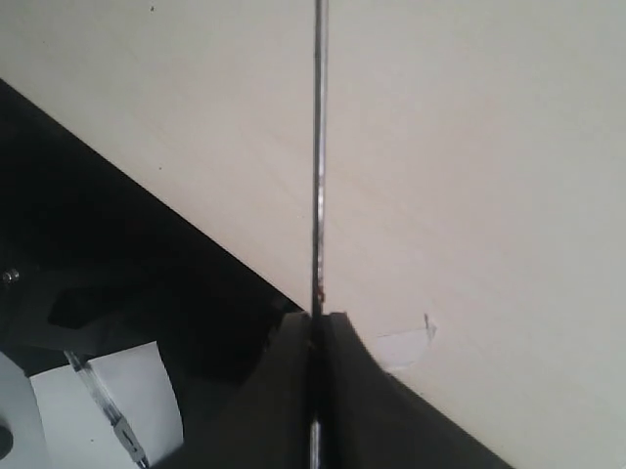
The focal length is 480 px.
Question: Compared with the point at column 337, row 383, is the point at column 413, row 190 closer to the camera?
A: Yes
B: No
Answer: B

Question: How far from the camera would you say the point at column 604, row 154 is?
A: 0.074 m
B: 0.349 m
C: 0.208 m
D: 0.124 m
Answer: C

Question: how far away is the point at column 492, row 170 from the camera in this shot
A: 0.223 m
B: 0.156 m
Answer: A

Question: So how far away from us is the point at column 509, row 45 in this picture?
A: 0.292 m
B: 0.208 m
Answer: B

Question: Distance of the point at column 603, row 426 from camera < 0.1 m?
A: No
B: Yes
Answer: A

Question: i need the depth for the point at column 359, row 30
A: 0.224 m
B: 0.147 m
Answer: A

